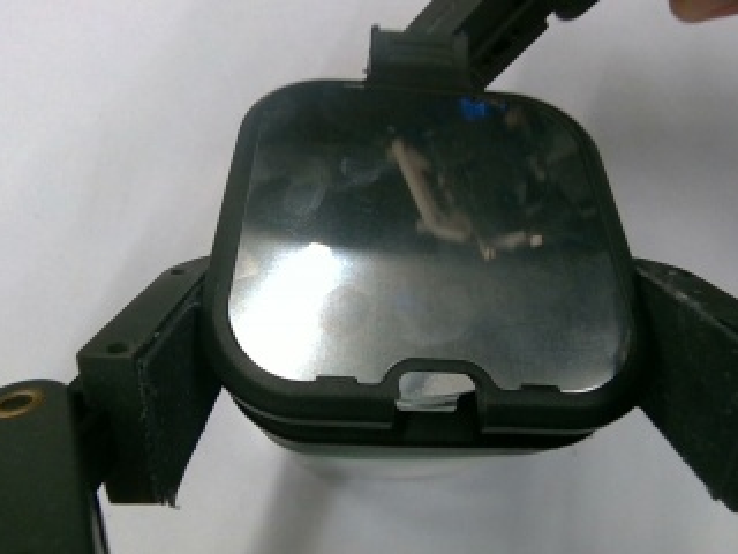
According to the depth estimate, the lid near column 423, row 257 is 8.1 cm from the camera.
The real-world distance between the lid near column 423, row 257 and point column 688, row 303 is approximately 4.1 cm.
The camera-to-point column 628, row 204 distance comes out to 20.6 cm.
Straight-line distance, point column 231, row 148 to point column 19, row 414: 16.1 cm.
